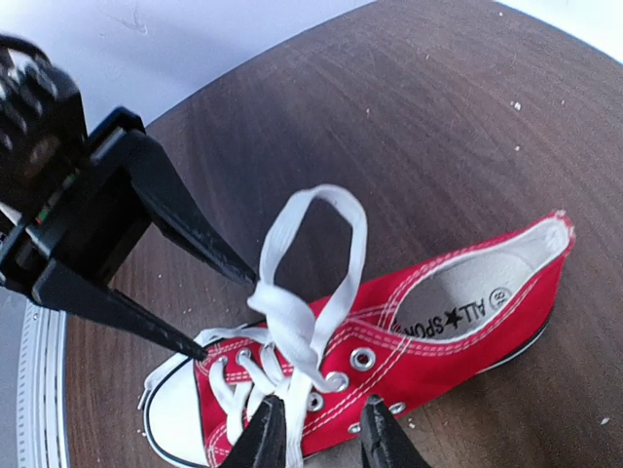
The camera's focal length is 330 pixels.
- To line up sideways with the insole, should the gripper move to the left or to the right?
- Right
- As the image shows it, is the shoe left or right of the white rubber toe cap at (x=171, y=411)?
- Right
- To put the shoe at the white rubber toe cap at (x=171, y=411), which way in the frame must it move? Answer with up or down.
- Down
- In the photo, compared with the white rubber toe cap at (x=171, y=411), is the insole down or up?
- Up
